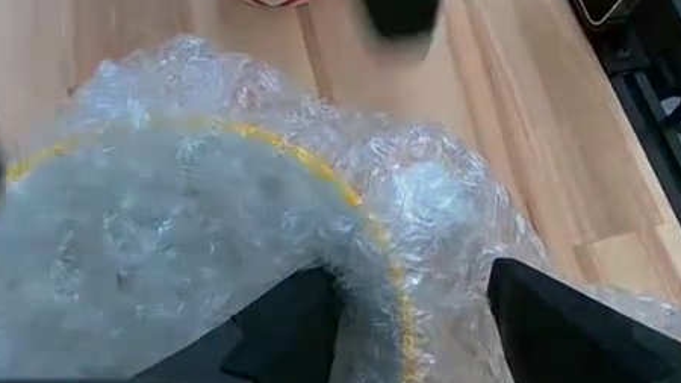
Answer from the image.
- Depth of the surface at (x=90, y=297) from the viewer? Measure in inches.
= 4.9
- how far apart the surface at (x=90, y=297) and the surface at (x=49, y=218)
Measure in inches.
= 0.9
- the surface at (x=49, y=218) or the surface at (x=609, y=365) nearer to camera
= surface at (x=609, y=365)
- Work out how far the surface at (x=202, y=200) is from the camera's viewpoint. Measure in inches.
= 4.9
